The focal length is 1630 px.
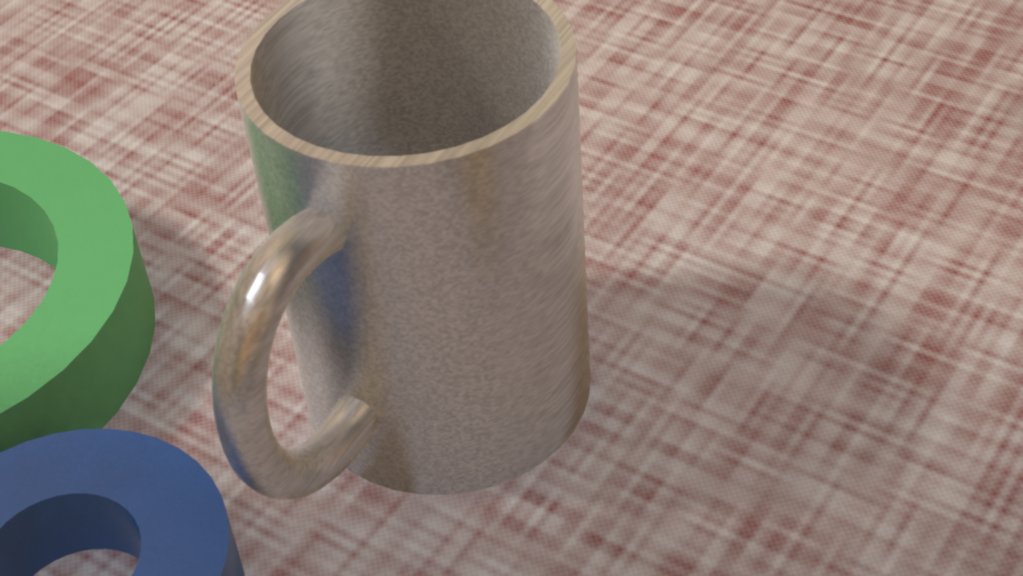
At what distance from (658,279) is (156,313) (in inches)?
4.85

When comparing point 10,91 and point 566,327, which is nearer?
point 566,327

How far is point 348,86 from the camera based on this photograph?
0.348 meters

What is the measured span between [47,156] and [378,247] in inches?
5.56

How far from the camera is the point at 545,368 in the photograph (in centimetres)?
33.9

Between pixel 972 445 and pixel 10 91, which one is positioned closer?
pixel 972 445

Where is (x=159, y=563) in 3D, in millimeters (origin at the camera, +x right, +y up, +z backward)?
(-69, -54, -321)

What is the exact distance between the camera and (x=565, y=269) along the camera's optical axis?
0.329 m

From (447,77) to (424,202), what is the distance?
0.065m

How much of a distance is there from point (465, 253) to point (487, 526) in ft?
0.231

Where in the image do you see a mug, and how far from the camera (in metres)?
(410, 245), 0.301 metres

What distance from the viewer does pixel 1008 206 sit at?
1.337ft

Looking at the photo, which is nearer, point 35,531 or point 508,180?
point 508,180

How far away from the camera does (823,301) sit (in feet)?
1.272

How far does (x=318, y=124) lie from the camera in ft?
1.141

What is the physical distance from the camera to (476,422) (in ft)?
1.109

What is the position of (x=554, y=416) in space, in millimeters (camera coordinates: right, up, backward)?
(9, -28, -352)

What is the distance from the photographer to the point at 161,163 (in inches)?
17.36
